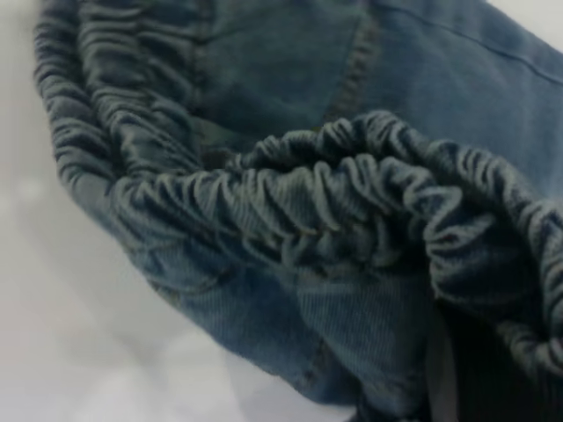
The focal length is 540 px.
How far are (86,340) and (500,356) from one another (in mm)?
122

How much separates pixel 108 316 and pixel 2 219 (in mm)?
42

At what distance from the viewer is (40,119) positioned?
15.9 centimetres

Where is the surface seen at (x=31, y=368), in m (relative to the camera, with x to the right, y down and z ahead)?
(-0.076, 0.045, 0.161)

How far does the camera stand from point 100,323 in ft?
0.55

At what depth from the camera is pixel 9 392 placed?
6.26 inches

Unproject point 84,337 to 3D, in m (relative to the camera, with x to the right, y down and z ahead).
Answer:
(-0.062, 0.037, 0.167)

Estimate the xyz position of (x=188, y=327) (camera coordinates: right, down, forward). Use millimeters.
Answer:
(-33, 37, 180)

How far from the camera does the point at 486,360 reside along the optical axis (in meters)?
0.10

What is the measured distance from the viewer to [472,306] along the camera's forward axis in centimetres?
10.9

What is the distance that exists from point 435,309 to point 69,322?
10.9cm

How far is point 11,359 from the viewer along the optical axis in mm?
159

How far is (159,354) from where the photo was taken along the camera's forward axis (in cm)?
17.5

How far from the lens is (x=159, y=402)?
6.88 inches

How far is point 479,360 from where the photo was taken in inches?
3.88
